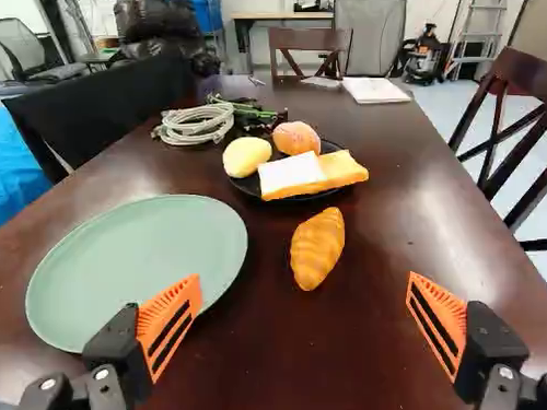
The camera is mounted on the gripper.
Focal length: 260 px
> gripper aperture needed for the yellow fruit at (245, 155)?
About 6.7 cm, judging by the image.
> farther from camera: the green plate at (146, 262) or the dark wooden table at (302, 377)?
It's the green plate.
> The croissant at (316, 247) or the yellow fruit at (245, 155): which one is nearer the camera?
The closer one is the croissant.
